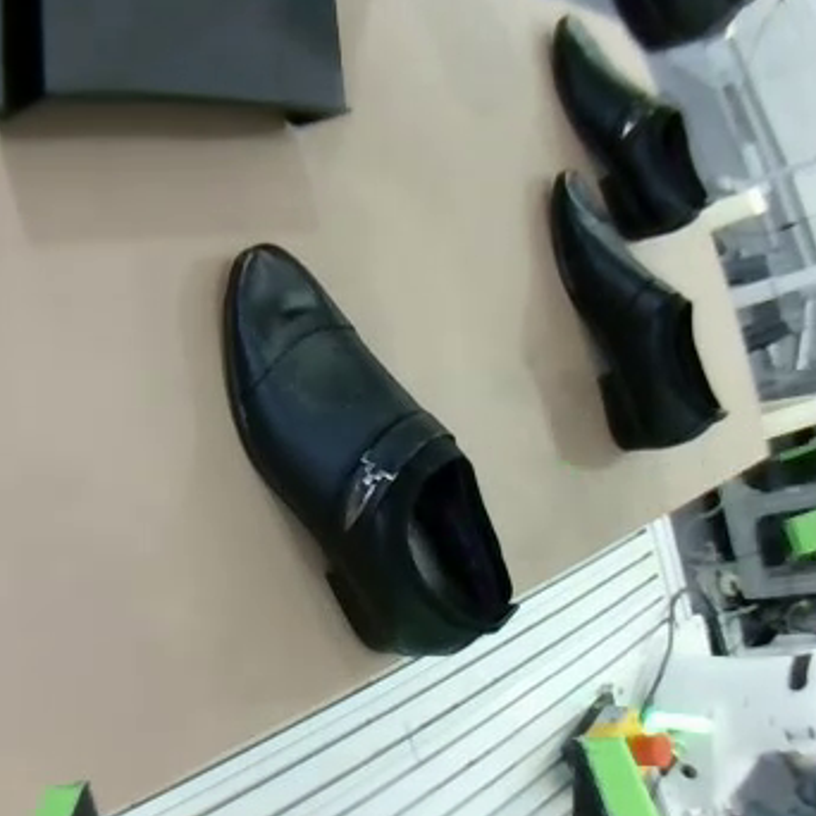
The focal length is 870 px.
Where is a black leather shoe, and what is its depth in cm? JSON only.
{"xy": [361, 464], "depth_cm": 48.5}
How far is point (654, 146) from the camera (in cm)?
77.7
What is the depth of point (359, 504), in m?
0.482
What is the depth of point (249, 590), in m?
0.509
